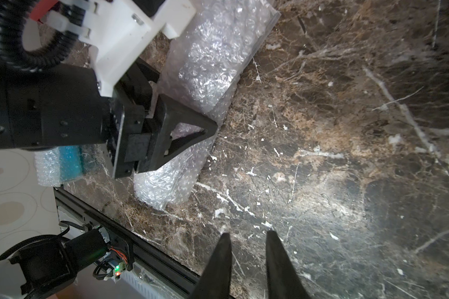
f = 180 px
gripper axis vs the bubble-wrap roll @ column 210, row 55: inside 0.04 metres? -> no
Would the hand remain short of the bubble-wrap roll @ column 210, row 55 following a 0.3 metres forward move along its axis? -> no
